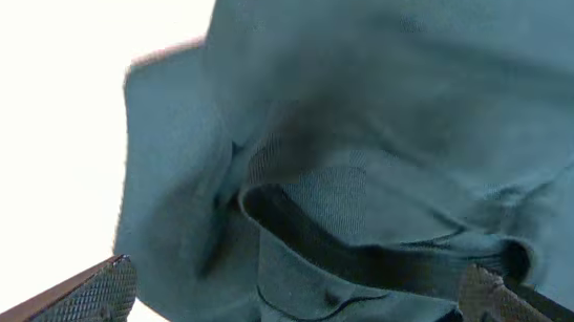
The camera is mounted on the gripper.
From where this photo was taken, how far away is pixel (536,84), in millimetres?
164

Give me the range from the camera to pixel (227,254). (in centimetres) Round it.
21

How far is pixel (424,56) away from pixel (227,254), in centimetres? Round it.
16

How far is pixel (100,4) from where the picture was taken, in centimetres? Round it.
20

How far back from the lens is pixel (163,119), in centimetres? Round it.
20

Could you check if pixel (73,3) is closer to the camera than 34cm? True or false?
True

